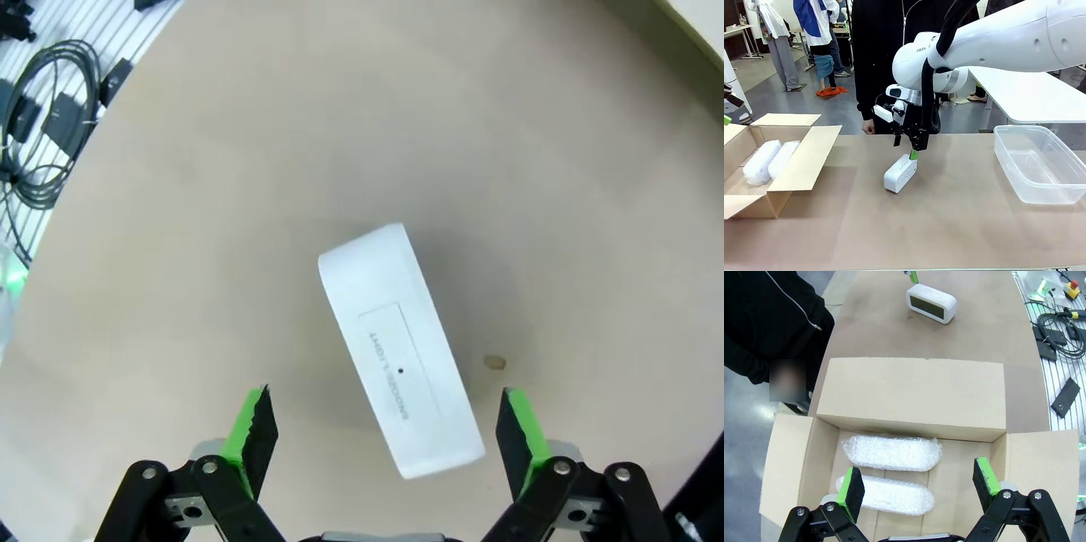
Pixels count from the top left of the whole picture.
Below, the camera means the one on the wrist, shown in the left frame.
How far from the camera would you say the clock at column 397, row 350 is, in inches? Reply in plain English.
From the lens, the clock at column 397, row 350 is about 7.7 inches away.
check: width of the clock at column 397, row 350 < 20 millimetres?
no
